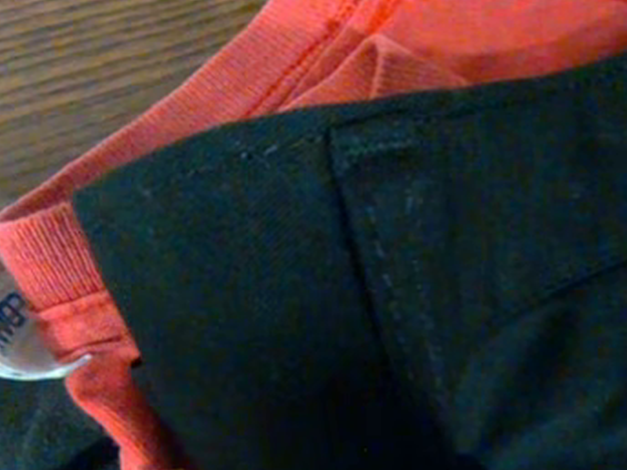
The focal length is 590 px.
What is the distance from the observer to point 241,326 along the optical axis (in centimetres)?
9.1

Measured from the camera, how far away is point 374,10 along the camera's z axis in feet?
0.432

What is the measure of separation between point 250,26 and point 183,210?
0.057m

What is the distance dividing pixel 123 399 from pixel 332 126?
0.181ft

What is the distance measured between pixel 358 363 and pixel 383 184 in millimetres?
30

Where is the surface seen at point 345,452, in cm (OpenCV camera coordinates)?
(0.5, 3.4, 9.0)

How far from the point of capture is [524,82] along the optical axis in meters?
0.112

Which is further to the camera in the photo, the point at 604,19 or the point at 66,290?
the point at 604,19

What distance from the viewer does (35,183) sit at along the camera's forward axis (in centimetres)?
13.0

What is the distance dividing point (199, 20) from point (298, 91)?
0.111 ft

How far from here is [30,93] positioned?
13.5cm

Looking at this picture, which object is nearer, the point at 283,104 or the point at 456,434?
the point at 456,434

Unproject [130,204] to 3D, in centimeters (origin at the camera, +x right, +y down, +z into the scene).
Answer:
(-2.8, -0.5, 9.4)

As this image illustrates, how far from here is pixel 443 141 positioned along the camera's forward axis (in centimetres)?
10.6

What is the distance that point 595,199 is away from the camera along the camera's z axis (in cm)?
10.9

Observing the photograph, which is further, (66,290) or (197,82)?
(197,82)

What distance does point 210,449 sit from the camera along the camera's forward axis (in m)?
0.088

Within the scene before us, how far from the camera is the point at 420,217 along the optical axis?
0.333 ft

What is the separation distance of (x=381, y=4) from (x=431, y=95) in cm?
3.4

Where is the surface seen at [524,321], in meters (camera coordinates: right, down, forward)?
(0.037, 0.015, 0.101)
